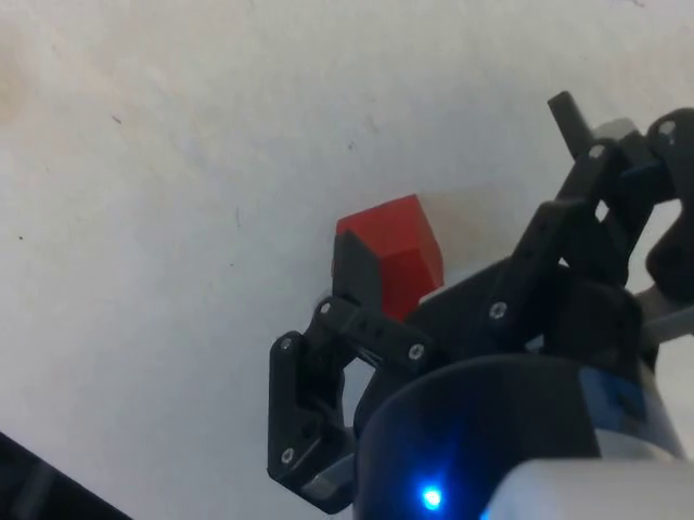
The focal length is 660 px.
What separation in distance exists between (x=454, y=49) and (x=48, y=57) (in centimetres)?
20.1

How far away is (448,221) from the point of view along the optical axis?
0.381m

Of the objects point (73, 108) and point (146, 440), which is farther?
point (146, 440)

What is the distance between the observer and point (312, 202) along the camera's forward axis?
0.377 meters

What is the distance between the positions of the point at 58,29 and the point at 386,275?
0.660ft

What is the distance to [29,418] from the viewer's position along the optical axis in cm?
52.1

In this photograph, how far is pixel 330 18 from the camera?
0.312m

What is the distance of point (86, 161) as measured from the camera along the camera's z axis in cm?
36.9

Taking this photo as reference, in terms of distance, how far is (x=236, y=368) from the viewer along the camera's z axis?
1.541 feet

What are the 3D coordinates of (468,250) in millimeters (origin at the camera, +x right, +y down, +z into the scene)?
(71, -13, 393)

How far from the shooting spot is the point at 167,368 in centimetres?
47.4

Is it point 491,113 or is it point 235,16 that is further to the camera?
point 491,113

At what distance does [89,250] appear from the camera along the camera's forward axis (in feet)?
1.342

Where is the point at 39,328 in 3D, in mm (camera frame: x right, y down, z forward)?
(-212, 39, 455)

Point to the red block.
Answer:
(403, 241)

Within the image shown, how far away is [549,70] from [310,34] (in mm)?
117

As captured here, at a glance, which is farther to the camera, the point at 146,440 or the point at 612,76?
the point at 146,440
